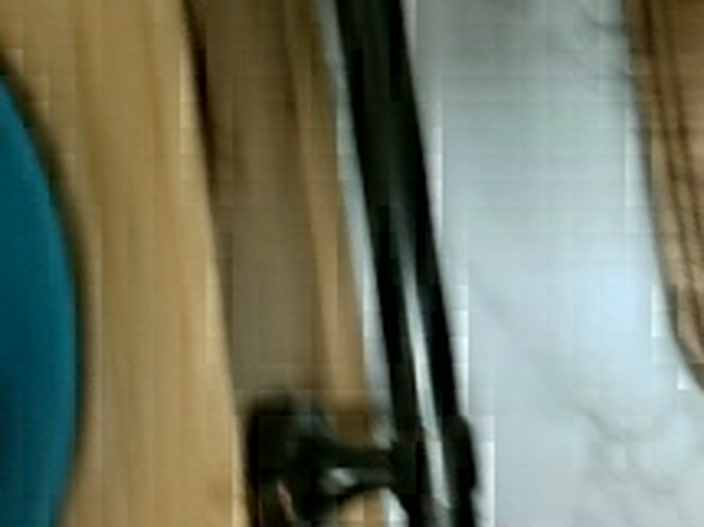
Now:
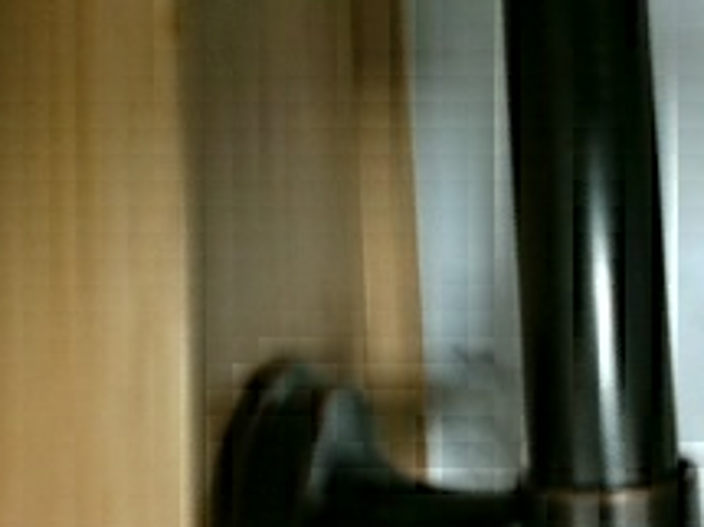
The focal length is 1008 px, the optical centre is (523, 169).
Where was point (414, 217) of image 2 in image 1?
[357, 305]
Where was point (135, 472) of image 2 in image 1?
[208, 424]
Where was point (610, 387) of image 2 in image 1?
[422, 386]
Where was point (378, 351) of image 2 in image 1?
[336, 385]
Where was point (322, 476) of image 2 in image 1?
[295, 444]
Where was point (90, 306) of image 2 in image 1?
[187, 361]
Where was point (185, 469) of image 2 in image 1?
[227, 421]
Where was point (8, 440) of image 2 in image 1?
[159, 415]
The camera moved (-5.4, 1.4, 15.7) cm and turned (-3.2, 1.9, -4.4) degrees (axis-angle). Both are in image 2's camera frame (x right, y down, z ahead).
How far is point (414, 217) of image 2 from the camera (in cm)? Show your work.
In image 1: (357, 305)
Lens distortion: small
With the camera's turn undone = (357, 305) rotated by (3.2, -1.9, 4.4) degrees = (316, 234)
Shift in x = 316 - 414 = -98 px
Pixels from centre = 316 - 523 = -207 px
Depth = (focal length * move right - pixels from centre * move ahead) / shift = (1008 * (-5.4) - (-207) * 15.7) / (-98) = (-5443.2 - (-3249.9)) / (-98) = -2193.3 / (-98) = 22.4 cm
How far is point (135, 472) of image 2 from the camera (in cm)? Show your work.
In image 1: (208, 424)
Lens distortion: small
With the camera's turn undone = (208, 424) rotated by (3.2, -1.9, 4.4) degrees = (158, 341)
Shift in y = 341 - 472 = -131 px
Pixels from centre = 341 - 169 = 172 px
Depth = (focal length * move down - pixels from centre * move ahead) / shift = (1008 * 1.4 - 172 * 15.7) / (-131) = (1411.2 - 2700.4) / (-131) = -1289.2 / (-131) = 9.8 cm
